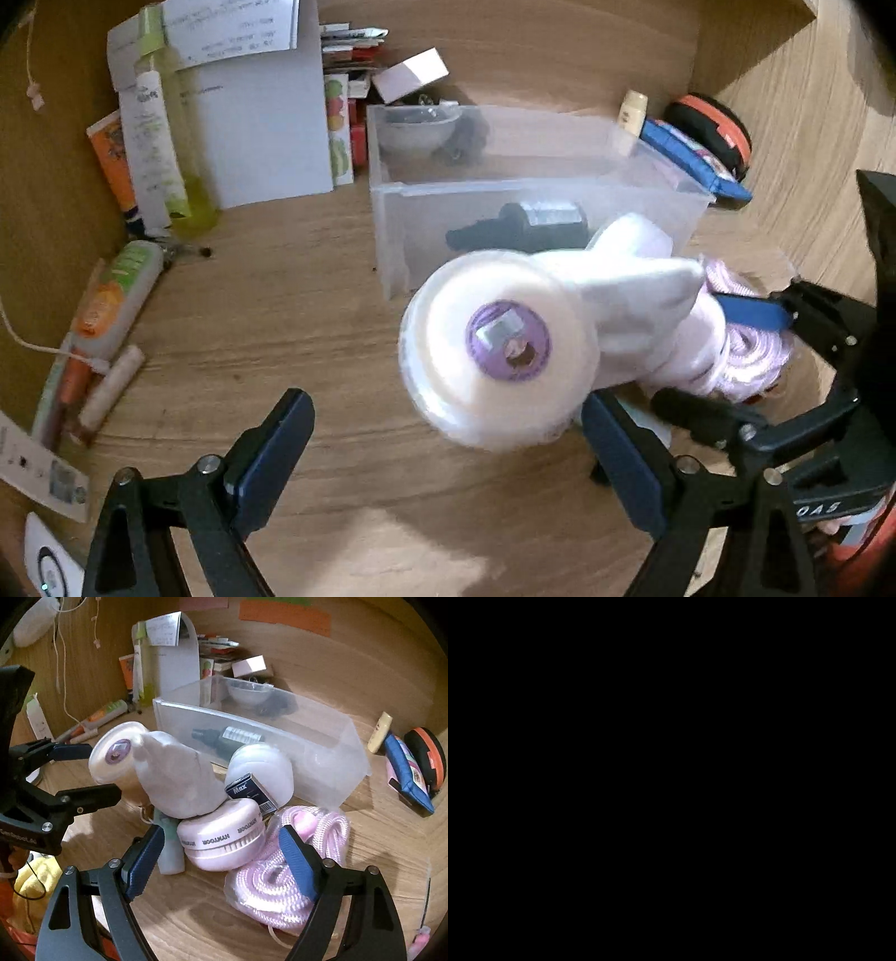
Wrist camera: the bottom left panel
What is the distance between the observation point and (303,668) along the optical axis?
11.37 inches

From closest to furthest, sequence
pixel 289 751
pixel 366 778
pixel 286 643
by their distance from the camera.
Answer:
pixel 289 751
pixel 366 778
pixel 286 643

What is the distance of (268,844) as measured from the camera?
11.6cm

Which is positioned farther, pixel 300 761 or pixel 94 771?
pixel 300 761

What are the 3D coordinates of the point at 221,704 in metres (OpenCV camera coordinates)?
(0.000, -0.157, 0.321)

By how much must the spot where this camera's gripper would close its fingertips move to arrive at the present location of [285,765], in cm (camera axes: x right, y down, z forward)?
(5.3, -5.1, 0.9)

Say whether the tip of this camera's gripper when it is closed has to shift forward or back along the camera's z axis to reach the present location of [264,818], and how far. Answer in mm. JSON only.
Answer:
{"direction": "forward", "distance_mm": 29}

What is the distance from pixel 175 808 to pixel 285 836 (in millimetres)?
72

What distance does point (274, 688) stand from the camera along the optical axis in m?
0.247

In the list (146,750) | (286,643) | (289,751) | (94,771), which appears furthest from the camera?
(286,643)

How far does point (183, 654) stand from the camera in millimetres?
270

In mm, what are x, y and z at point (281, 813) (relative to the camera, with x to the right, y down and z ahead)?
(52, 26, 143)

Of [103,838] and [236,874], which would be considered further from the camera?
[103,838]

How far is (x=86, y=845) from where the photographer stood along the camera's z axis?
131 mm

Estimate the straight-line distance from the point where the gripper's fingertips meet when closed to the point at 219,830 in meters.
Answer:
0.034

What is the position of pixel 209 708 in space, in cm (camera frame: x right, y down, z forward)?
(-2.1, -13.8, 29.7)

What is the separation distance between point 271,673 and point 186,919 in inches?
17.00

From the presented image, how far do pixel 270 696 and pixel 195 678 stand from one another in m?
0.157

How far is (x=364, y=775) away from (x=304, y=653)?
31.3cm

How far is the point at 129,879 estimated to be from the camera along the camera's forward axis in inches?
2.34

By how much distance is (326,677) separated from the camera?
27.5cm

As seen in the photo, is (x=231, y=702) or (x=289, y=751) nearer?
(x=289, y=751)

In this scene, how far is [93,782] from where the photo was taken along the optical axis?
0.191 m

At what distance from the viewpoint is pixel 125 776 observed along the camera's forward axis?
0.117 m

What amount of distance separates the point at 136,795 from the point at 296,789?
0.160 m

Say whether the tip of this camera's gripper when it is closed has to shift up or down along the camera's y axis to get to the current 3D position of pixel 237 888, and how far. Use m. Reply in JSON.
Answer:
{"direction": "down", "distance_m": 0.028}

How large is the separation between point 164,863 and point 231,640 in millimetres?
457
